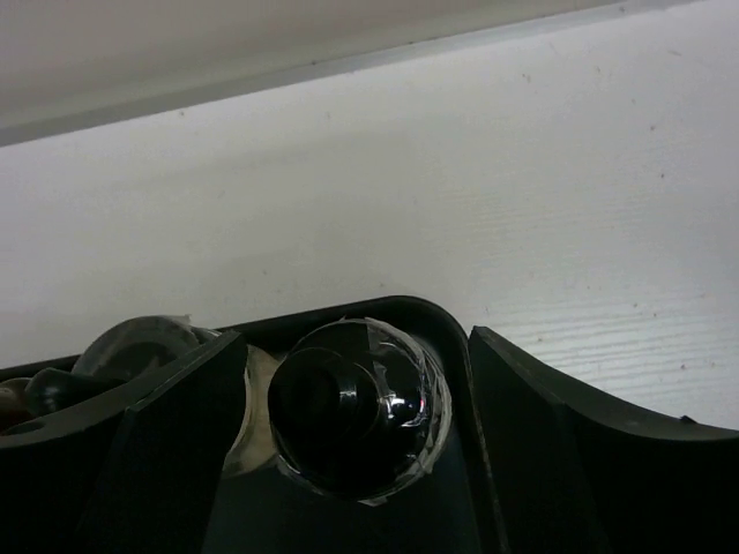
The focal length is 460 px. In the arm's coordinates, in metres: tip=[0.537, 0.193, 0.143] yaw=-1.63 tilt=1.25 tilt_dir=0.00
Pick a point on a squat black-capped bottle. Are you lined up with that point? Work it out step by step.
Squat black-capped bottle: at (352, 421)
Where the gripper would land if it went straight down: (356, 339)
Error right in the image ≈ 0.004 m
Error up in the image ≈ -0.028 m
Image right, in the arm's axes = (cos(yaw), sin(yaw)) = (cos(-1.63), sin(-1.63)) = (-0.059, -0.998)
Image up, in the arm's axes = (-sin(yaw), cos(yaw)) = (0.998, -0.059)
Move = error right × image right + error up × image up = 0.004 × (-0.059, -0.998) + (-0.028) × (0.998, -0.059) = (-0.028, -0.002) m
New position = tip + move = (0.537, 0.193) + (-0.028, -0.002) = (0.509, 0.191) m
Length of the move = √((-0.028)² + (-0.002)²) = 0.028 m
Lined up (within 0.02 m)? 0.028 ≥ 0.02, so no
